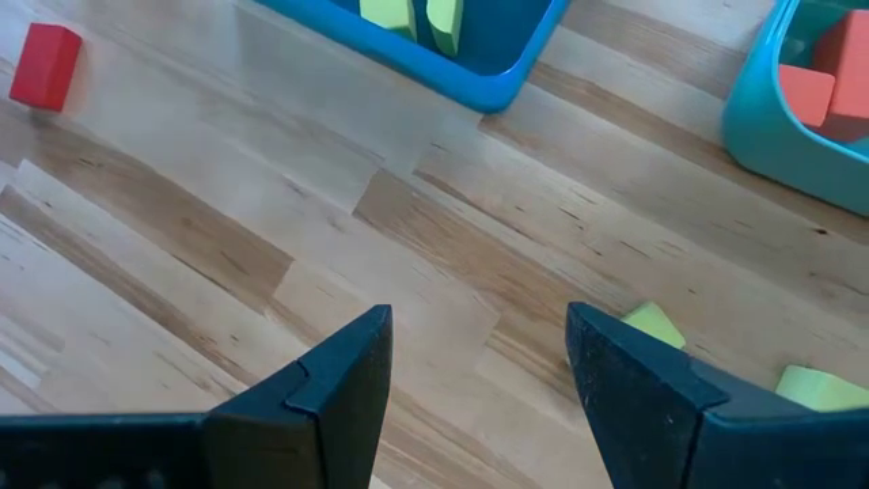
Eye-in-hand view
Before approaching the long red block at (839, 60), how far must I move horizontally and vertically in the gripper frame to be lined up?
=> right by 20.1 centimeters, up by 6.6 centimeters
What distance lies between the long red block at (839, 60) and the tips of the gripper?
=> 26.5 centimeters
